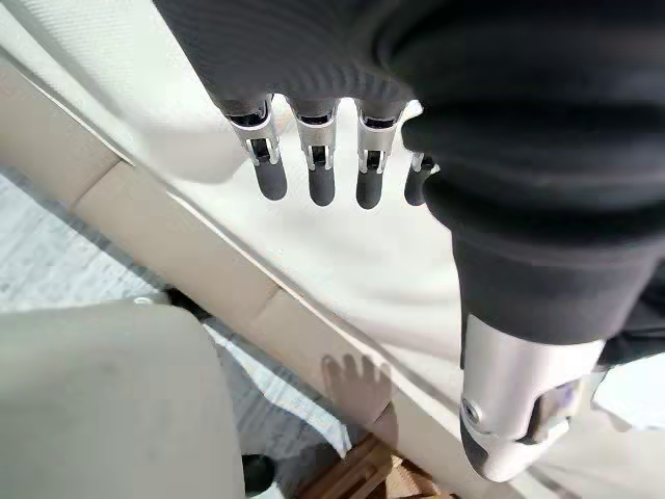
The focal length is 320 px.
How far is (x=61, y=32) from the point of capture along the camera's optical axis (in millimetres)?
203

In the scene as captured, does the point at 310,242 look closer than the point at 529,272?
No

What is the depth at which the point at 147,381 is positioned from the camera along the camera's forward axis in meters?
0.148

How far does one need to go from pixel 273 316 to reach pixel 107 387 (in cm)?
22.0

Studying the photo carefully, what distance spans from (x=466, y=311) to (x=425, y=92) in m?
0.048

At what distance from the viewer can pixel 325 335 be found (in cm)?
39.5

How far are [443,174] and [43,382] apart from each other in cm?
15.4

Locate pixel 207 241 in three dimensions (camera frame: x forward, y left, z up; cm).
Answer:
(28.8, 11.7, 2.4)

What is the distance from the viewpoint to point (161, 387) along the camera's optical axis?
0.151 metres

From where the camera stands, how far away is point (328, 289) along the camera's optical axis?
346 mm

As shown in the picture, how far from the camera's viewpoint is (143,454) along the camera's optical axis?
12.4 centimetres

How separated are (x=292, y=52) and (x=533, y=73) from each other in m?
0.049

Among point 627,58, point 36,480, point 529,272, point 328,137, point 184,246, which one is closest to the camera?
point 627,58

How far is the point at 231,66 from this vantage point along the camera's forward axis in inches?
3.14

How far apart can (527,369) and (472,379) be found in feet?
0.053

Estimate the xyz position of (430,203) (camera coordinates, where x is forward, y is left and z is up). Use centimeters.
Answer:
(7.2, -2.0, 1.4)

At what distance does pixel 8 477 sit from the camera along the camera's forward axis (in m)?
0.096

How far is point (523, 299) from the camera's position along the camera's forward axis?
0.064 m

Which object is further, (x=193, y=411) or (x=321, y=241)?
(x=321, y=241)

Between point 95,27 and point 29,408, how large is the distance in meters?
0.235

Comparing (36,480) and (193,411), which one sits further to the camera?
(193,411)

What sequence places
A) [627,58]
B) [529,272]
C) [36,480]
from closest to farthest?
1. [627,58]
2. [529,272]
3. [36,480]

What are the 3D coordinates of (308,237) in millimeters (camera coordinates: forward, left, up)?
(318, 32, 31)
